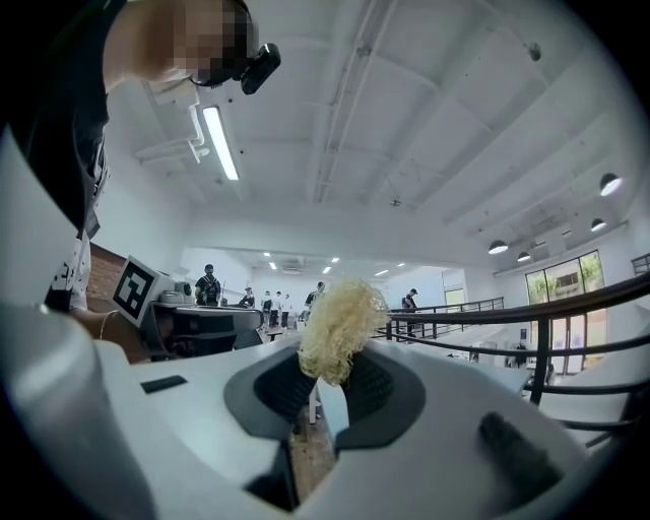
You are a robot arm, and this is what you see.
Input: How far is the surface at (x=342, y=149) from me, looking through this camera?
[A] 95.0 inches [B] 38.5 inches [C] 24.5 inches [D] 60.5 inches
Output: A
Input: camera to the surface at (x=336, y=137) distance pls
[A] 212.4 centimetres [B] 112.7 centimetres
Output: A
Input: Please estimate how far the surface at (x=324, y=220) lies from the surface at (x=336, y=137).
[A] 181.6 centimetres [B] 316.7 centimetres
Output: A
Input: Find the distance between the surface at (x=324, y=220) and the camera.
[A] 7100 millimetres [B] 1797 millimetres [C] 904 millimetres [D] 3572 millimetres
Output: D
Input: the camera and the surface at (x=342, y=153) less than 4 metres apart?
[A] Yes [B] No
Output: A
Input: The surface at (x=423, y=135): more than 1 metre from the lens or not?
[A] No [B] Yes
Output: B
